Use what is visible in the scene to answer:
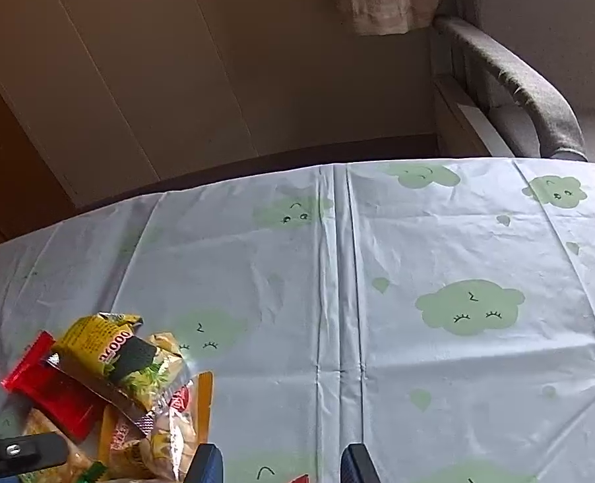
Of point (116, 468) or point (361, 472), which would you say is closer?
point (361, 472)

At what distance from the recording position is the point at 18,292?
1.263 feet

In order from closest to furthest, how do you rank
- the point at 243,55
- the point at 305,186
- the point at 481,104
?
the point at 305,186, the point at 481,104, the point at 243,55

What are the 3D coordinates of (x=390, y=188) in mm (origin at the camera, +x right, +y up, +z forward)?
(80, 48, 346)

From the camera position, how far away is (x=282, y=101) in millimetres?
1247

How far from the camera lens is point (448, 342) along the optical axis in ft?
0.74

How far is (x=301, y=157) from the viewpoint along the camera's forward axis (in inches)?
53.05

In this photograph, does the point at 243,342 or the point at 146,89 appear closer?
the point at 243,342

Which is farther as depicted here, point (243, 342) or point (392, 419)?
point (243, 342)

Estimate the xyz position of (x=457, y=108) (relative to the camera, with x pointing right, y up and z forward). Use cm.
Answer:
(38.6, 34.8, 91.3)

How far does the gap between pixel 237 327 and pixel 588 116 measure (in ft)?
3.23

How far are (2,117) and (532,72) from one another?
1.58 m

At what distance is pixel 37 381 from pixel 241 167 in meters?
1.20

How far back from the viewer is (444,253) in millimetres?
280

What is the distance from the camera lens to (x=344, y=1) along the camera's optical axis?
856 mm

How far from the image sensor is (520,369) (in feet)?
0.66

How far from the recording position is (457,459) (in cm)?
17.3

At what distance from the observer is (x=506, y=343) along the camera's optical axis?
0.22 metres

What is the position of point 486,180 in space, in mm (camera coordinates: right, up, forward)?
(166, 62, 332)

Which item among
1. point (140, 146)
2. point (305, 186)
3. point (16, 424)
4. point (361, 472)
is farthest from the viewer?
point (140, 146)

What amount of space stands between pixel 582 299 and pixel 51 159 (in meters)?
1.69

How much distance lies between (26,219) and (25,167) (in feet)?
0.69

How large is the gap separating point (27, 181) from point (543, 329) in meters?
1.61
